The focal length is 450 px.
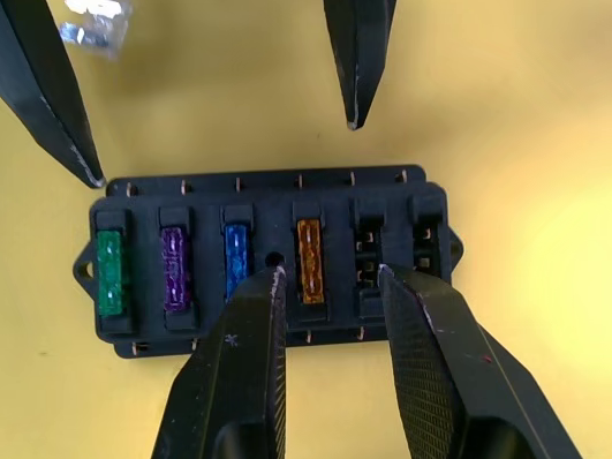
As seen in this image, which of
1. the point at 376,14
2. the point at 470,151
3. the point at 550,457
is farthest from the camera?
the point at 470,151

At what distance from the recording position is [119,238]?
11.4cm

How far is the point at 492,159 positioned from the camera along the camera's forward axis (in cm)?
14.5

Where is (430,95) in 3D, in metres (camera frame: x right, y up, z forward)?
(0.039, 0.042, 0.143)

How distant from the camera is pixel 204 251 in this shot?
0.119m

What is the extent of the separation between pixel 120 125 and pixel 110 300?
5.5cm

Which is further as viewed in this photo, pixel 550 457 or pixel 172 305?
pixel 172 305

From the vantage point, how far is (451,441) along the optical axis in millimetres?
61

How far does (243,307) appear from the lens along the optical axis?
0.247 ft

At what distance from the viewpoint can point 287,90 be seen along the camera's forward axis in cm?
14.1

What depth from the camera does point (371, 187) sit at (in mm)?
121

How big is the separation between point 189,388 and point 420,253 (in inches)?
3.08

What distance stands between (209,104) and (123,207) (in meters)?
0.043

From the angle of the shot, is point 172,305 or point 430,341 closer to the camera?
point 430,341

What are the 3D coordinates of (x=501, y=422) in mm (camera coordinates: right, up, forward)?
(25, -25, 58)

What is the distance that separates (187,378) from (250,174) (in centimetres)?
7.7

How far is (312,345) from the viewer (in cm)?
12.7
